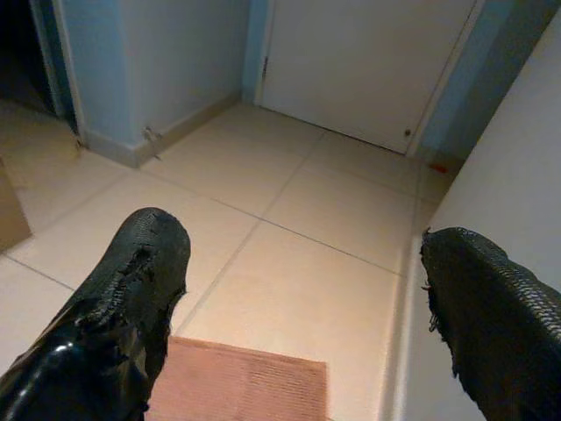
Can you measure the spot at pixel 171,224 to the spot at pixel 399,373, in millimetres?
953
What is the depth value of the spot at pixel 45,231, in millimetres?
1039
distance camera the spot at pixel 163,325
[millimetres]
75
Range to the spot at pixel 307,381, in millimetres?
840
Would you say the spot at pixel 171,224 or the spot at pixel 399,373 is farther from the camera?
spot at pixel 399,373
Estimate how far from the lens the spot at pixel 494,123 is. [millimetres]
999
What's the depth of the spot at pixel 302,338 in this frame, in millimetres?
917
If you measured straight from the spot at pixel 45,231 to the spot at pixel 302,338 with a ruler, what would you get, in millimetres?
804
